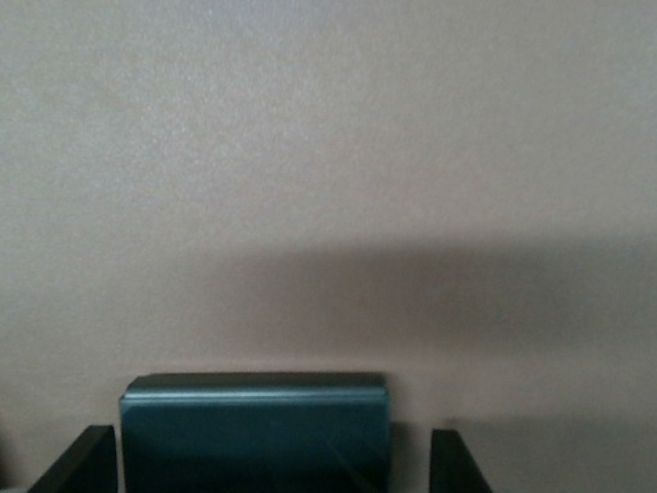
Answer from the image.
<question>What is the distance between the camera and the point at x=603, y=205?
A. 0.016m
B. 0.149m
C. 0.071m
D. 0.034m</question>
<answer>B</answer>
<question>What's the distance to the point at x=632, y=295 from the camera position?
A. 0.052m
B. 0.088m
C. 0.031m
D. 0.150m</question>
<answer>D</answer>
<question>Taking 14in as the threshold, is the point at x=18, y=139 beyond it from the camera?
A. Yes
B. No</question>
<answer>B</answer>
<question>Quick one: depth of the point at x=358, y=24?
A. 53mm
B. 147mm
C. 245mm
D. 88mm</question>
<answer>B</answer>
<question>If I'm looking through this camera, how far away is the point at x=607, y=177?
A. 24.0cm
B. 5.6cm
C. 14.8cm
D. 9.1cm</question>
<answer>C</answer>
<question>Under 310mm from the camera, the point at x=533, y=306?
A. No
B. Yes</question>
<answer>B</answer>
